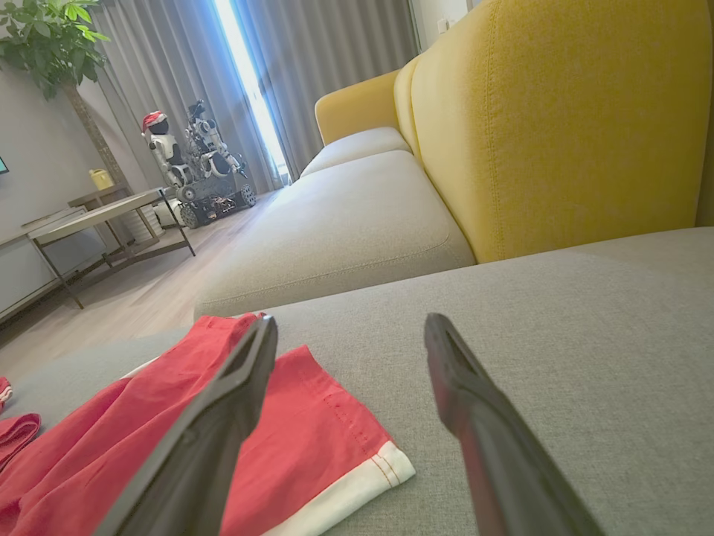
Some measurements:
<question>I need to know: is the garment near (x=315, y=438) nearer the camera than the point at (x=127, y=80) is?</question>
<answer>Yes</answer>
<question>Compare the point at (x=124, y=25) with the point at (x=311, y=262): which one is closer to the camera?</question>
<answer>The point at (x=311, y=262)</answer>
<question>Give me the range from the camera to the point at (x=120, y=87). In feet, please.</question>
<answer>Approx. 11.7 feet</answer>
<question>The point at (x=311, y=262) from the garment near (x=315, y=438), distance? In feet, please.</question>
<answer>Approx. 1.5 feet</answer>
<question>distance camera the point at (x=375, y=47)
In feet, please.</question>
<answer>Approx. 11.1 feet</answer>
